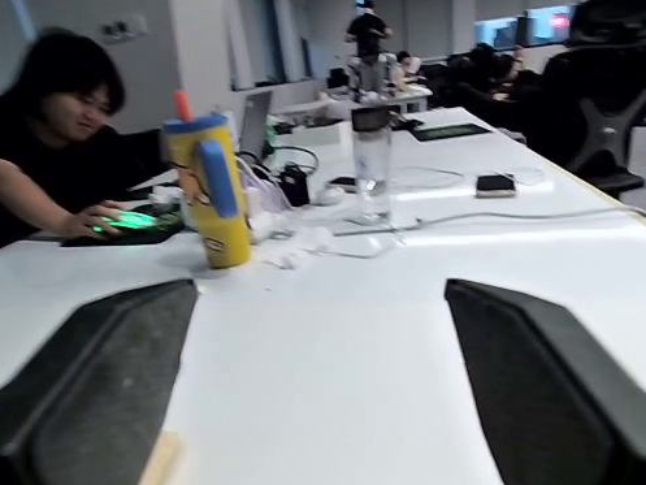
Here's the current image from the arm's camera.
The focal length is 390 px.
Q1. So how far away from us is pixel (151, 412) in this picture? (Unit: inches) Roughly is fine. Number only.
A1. 3

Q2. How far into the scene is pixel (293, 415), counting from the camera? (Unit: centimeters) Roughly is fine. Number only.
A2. 30

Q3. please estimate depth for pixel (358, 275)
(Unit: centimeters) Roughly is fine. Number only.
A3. 53

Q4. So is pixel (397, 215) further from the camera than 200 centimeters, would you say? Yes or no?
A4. No.

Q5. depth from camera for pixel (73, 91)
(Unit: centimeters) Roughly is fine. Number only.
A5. 101

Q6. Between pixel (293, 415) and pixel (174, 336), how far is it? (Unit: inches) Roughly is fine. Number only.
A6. 10

